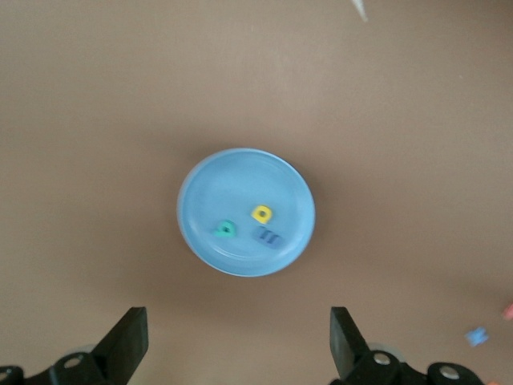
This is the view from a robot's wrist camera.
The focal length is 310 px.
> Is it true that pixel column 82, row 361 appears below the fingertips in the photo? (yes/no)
yes
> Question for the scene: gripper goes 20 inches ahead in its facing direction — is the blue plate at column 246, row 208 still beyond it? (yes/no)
no
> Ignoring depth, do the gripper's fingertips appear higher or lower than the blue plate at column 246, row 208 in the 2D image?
lower
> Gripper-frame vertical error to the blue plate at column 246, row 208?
0.6 inches up
